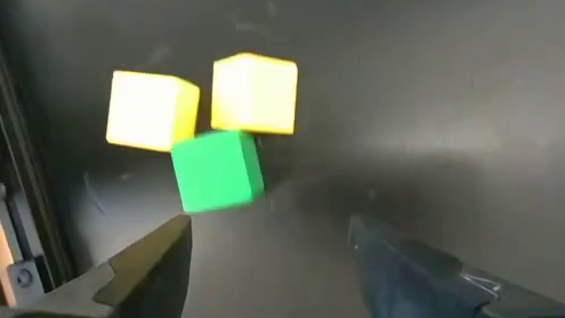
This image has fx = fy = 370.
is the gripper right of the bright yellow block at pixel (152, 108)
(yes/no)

Yes.

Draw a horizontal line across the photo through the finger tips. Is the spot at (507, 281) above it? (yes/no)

No.

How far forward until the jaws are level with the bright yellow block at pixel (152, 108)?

5.6 cm in the pointing direction.

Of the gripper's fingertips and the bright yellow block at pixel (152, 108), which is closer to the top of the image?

The bright yellow block at pixel (152, 108) is nearer the top of the image than the gripper's fingertips.

